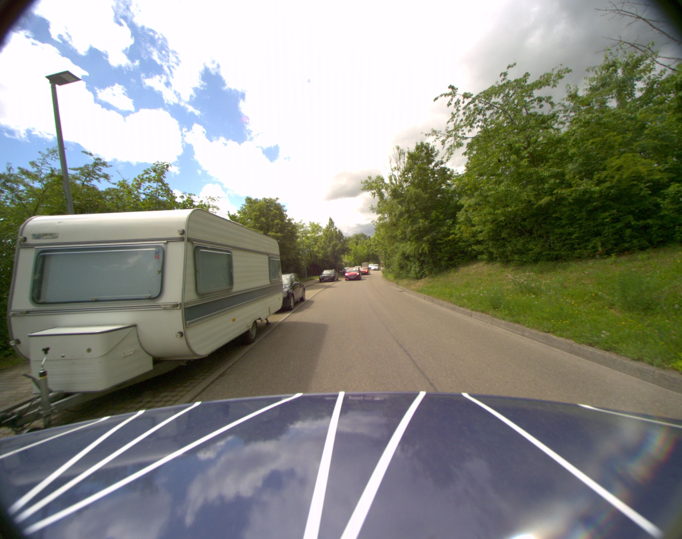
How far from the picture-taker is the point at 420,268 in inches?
639

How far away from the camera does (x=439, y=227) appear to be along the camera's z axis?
14671 millimetres

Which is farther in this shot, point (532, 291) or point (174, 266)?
point (532, 291)

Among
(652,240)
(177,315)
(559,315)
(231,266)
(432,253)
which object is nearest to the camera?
(177,315)

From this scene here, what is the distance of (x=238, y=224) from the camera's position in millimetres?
11400

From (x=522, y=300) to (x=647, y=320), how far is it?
8.66ft

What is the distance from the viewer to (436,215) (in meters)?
14.0

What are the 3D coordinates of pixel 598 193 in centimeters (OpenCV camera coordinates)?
(631, -194, 591)

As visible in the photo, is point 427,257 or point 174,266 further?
point 427,257

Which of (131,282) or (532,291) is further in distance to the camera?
(532,291)

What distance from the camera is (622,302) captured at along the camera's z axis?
168 inches

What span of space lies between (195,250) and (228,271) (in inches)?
36.0

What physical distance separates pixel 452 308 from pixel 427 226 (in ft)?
21.8

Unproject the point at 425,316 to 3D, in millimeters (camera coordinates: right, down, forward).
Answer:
(2791, 1485, 8075)

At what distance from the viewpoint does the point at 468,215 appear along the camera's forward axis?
11.5m

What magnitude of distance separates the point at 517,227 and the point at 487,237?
132 centimetres

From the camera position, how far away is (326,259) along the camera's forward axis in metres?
44.4

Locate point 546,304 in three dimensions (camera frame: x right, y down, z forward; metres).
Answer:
(4.63, 0.72, 5.42)

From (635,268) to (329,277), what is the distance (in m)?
23.6

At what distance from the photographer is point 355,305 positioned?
1098 centimetres

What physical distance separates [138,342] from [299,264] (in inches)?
1158

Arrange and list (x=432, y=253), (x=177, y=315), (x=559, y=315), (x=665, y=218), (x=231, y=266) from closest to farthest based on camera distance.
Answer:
(x=177, y=315)
(x=231, y=266)
(x=559, y=315)
(x=665, y=218)
(x=432, y=253)

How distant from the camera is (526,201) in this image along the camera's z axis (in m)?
7.36
